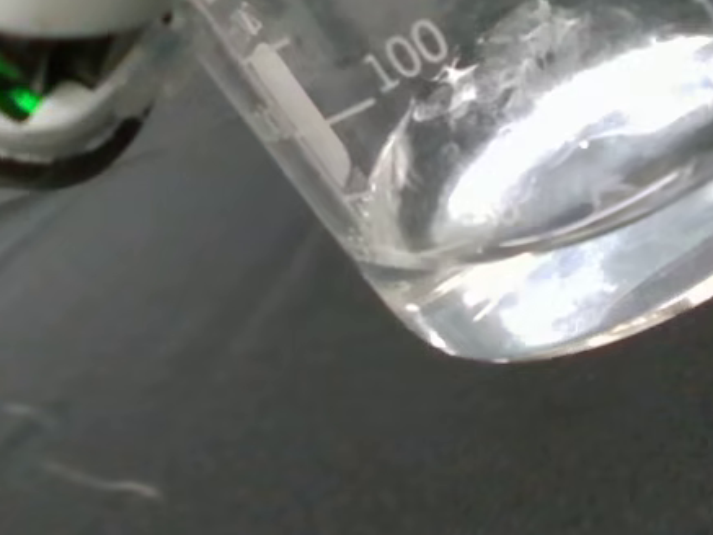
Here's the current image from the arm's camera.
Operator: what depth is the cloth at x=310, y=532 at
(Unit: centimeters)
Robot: Approximately 19.8 centimeters
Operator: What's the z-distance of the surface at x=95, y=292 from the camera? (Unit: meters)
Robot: Approximately 0.382 meters
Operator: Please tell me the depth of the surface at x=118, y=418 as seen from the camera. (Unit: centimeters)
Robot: Approximately 28.2 centimeters
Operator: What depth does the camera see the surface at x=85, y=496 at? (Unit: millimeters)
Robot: Approximately 254 millimeters
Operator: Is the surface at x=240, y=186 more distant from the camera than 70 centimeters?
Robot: No
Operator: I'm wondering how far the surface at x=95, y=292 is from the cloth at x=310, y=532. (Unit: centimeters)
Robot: Approximately 21.0 centimeters
